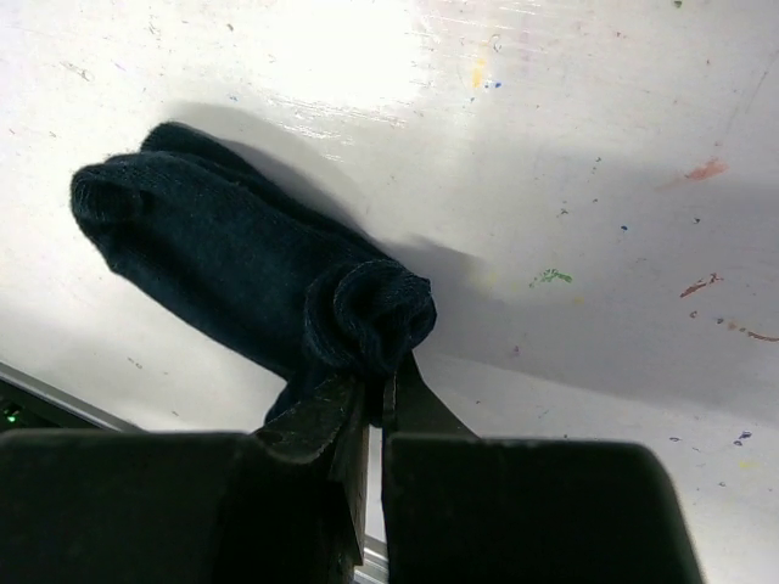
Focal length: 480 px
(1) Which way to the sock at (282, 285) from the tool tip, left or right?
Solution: left
